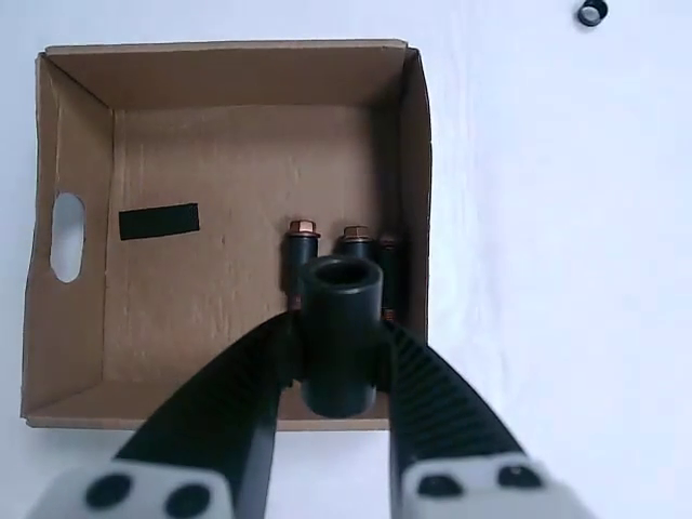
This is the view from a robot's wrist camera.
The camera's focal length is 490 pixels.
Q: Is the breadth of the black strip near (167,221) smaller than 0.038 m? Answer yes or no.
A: Yes.
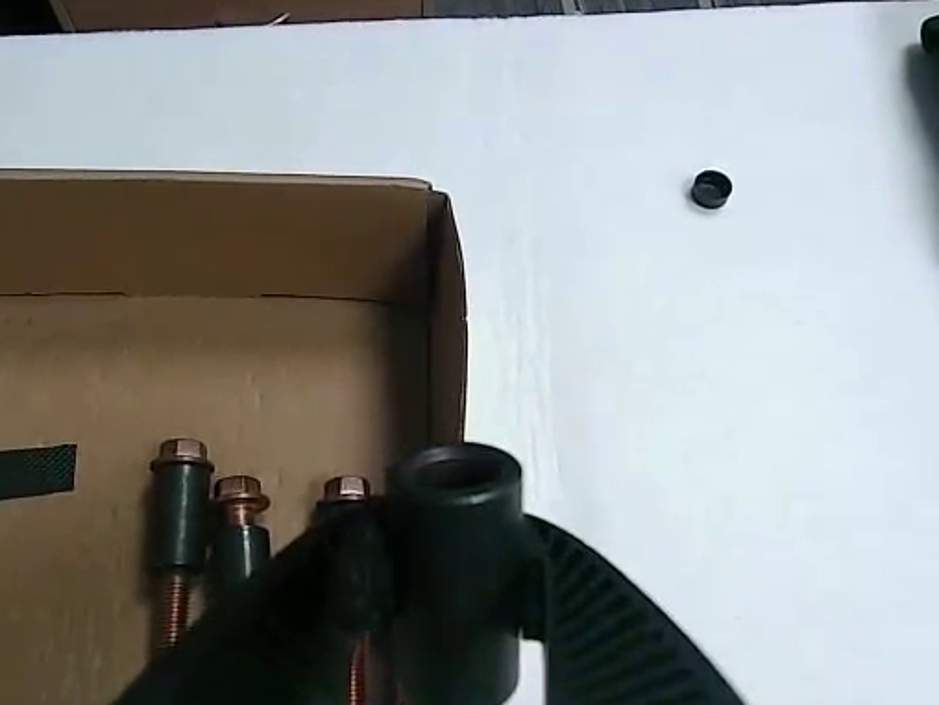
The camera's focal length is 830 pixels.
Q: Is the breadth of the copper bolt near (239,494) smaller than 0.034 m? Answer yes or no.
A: Yes.
